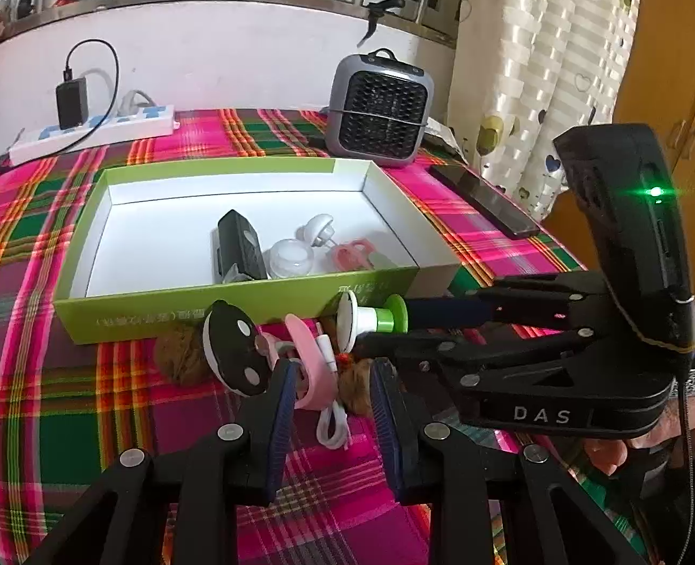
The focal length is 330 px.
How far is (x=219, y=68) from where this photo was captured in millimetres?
423

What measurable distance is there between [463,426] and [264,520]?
0.112 m

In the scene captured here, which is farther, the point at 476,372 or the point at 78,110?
the point at 78,110

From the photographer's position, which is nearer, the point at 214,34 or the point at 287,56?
the point at 214,34

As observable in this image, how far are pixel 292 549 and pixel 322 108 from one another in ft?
2.049

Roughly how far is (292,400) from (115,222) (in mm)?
214

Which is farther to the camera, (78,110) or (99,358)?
(78,110)

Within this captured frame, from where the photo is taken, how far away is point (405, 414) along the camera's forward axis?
8.6cm

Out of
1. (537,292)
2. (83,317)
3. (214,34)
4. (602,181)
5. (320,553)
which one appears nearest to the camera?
(602,181)

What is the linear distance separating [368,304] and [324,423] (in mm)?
83

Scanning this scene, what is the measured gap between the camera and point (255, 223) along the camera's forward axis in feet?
0.806

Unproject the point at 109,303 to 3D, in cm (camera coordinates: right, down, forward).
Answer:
(-11.2, 1.0, 12.6)

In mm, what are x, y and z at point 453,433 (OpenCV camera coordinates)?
(28, 39, 77)

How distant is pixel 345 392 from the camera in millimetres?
146

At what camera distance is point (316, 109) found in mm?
549

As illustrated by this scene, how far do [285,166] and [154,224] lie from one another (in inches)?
4.74

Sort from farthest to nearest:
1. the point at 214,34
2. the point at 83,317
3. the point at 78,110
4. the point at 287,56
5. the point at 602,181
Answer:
the point at 287,56, the point at 214,34, the point at 78,110, the point at 83,317, the point at 602,181

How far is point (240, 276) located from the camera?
16.5 cm

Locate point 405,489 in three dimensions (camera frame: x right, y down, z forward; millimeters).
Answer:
(14, 48, 65)

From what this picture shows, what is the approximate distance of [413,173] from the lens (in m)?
0.409

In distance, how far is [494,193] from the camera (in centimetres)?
41.6

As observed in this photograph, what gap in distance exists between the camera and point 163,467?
0.064 metres

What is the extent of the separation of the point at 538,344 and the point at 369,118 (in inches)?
12.52
